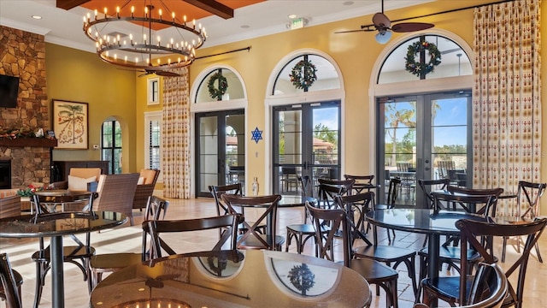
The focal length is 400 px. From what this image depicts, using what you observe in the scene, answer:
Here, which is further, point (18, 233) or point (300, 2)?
point (300, 2)

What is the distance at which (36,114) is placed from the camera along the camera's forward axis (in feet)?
31.4

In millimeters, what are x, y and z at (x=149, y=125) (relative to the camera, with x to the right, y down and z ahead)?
(-3774, -869, 12023)

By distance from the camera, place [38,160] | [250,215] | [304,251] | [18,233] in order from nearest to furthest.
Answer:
[18,233] → [304,251] → [250,215] → [38,160]

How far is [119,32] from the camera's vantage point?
31.9 ft

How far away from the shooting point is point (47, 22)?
9.02m

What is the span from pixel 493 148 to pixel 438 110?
1213 millimetres

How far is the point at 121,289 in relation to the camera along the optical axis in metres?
1.46

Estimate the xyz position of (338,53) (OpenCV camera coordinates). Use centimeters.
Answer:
(140, -214, 845)

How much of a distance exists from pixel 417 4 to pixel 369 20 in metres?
0.95

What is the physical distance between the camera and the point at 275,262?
1.85m

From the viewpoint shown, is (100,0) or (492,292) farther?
(100,0)

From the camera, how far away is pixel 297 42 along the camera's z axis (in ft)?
29.6

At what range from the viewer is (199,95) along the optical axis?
36.1ft

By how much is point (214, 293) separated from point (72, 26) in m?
9.75

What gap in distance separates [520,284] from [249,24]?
8.04 meters

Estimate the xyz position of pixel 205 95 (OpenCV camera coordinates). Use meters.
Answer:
(-1.87, -1.61, 10.92)

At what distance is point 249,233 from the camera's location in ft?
11.2

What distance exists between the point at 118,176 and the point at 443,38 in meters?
6.29

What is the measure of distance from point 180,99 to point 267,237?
8086 mm

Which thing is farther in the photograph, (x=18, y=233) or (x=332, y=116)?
(x=332, y=116)

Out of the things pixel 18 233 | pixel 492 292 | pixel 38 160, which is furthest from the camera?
pixel 38 160

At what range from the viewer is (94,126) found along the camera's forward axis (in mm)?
11219
